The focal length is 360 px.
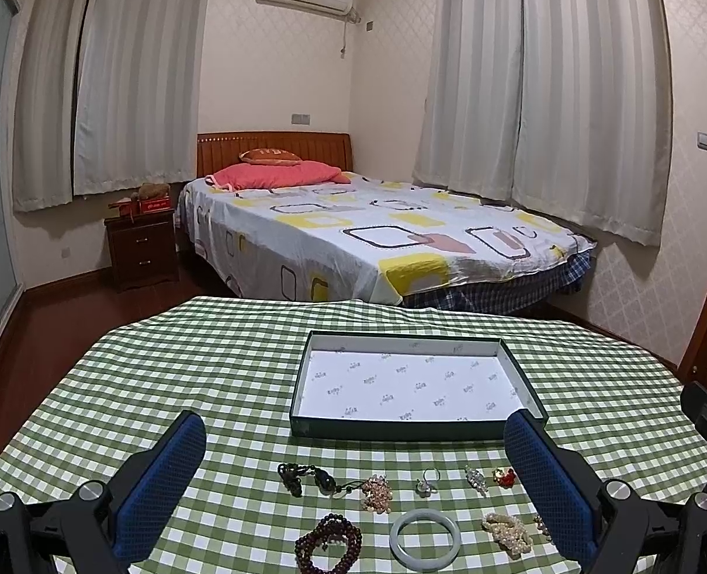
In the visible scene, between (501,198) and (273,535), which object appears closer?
(273,535)

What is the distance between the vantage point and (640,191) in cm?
126.2

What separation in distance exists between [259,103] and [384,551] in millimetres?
2913

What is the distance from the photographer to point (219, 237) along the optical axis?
165.3 cm

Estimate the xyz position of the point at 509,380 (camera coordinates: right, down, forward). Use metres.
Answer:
(0.249, 0.145, 0.521)

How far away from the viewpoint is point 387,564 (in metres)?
0.249

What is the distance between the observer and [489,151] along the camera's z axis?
1.916 m

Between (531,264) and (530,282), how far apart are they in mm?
70

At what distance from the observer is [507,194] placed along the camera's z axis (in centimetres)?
194.8

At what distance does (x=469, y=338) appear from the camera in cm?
58.5

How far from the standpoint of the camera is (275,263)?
1.181m

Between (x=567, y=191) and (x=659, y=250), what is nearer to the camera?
(x=659, y=250)

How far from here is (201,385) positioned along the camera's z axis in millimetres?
477

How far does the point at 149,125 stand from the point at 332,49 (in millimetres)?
1685

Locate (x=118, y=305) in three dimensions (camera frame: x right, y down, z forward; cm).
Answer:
(-137.3, 8.1, 178.0)

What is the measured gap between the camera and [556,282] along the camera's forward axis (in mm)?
1420

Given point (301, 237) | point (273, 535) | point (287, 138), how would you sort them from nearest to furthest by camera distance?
point (273, 535) < point (301, 237) < point (287, 138)

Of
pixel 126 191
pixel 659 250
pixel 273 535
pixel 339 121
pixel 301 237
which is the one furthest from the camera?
pixel 339 121

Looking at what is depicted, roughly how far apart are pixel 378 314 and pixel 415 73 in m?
2.336

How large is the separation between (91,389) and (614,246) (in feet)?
6.828

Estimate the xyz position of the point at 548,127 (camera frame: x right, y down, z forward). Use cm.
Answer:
(103.5, -87.9, 159.4)

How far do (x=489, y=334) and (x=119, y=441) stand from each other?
639mm

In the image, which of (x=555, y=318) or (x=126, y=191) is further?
(x=126, y=191)
